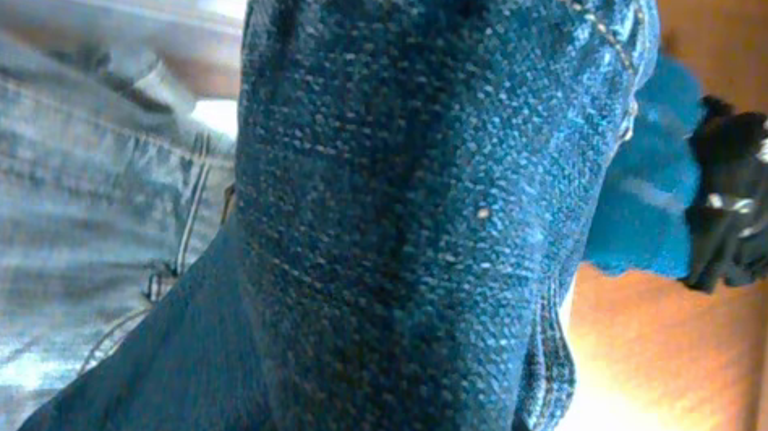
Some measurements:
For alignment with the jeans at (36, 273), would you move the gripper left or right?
Left.
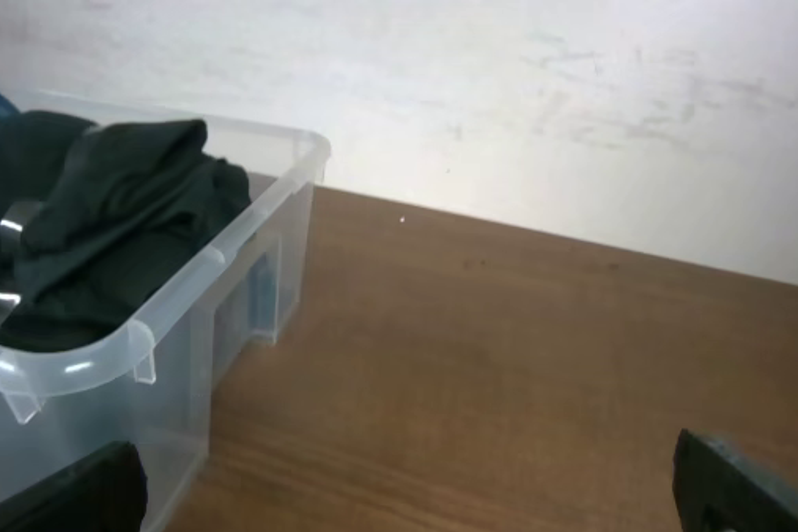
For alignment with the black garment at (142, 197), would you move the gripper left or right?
Left.
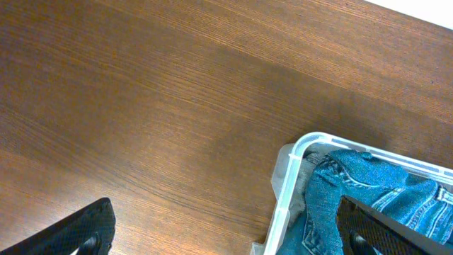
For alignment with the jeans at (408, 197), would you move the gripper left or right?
Right.
